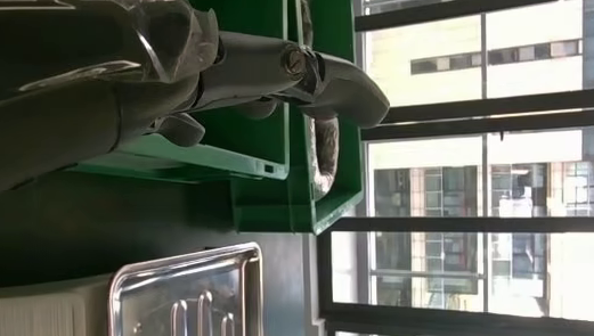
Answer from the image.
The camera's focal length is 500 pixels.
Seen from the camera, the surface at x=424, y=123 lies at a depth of 2.43 m.
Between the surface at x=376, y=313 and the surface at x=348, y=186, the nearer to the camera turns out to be the surface at x=348, y=186.
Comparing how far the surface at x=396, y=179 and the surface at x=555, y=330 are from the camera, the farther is the surface at x=396, y=179.
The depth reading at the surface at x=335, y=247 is 2.61 m.
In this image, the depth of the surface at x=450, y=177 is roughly 2.39 m.
